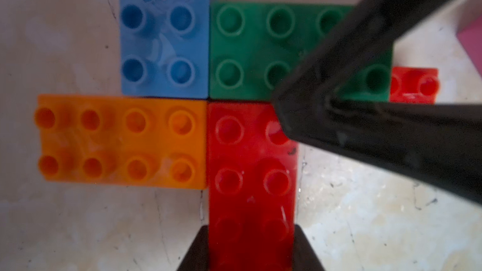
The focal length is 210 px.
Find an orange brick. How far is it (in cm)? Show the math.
Pixel: (125, 140)
Opposite edges: (40, 137), (205, 145)
Span in pixels = sqrt((205 - 40)^2 + (145 - 137)^2) = 165 px
Real span ≈ 5.8 cm
Distance from the camera = focal length * real span / span in pixels = 210 * 5.8 / 165 = 7.4 cm
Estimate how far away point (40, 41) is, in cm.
11.1
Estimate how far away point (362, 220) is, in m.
0.12
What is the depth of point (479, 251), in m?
0.12
